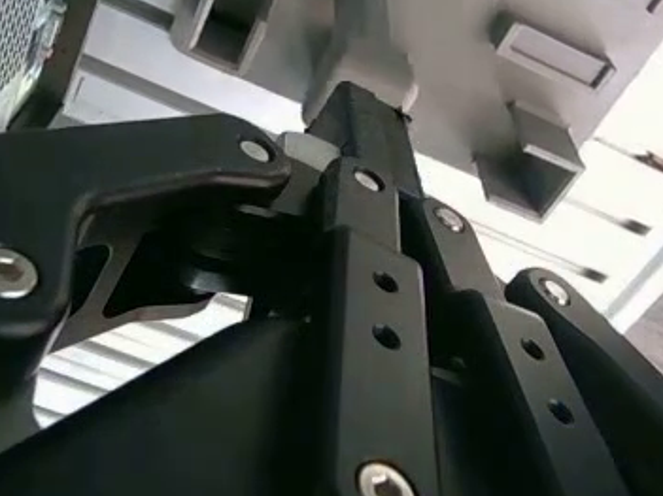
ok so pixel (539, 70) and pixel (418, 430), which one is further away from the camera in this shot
Pixel (539, 70).
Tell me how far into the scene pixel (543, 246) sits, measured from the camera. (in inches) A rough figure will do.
17 inches.
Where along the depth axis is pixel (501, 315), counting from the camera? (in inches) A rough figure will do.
4 inches.
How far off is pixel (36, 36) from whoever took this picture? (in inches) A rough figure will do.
12 inches.
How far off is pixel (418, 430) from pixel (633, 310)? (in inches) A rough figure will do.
17 inches.
